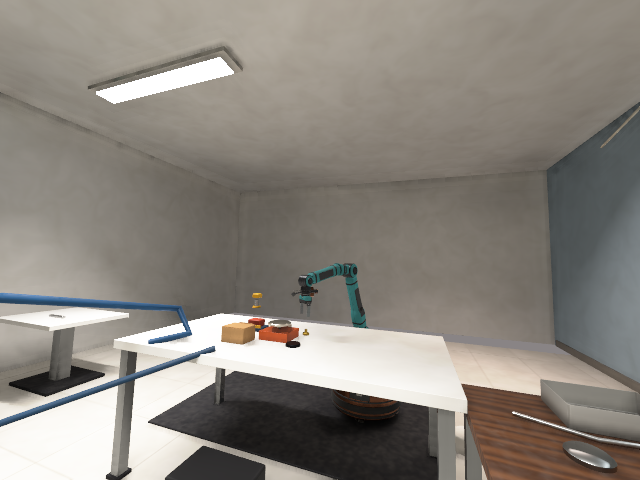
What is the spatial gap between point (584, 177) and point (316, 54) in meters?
4.05

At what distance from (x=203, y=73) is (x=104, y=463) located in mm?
3006

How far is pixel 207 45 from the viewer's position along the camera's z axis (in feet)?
7.36

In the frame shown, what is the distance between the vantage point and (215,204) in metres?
6.13

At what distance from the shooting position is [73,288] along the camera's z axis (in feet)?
11.73

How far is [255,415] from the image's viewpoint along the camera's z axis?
221.1 centimetres

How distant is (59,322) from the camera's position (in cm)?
252.4

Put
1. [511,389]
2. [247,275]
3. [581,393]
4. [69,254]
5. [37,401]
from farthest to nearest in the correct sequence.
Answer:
[247,275] > [69,254] > [511,389] > [37,401] > [581,393]

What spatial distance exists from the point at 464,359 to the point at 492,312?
5.515ft

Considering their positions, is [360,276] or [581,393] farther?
[360,276]

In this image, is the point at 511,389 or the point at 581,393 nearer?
the point at 581,393

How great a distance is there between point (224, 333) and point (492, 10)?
280.8 cm

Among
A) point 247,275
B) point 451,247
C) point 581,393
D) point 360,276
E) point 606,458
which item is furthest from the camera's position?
point 247,275

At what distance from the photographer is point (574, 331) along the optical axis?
4.02 meters

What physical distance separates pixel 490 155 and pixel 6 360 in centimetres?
685.6

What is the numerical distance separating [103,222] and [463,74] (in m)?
4.87

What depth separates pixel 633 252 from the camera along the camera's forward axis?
2926mm

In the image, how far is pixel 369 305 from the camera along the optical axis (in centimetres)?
566.1

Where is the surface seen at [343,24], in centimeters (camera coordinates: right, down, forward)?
(17.5, -160.7, 201.4)

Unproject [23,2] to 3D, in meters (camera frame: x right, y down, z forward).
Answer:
(-2.091, -1.675, 1.905)

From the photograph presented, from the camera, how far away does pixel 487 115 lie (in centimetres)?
316.8

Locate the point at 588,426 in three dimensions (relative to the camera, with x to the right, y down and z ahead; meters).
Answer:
(0.877, 0.609, 0.883)

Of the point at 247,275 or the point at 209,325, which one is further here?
the point at 247,275
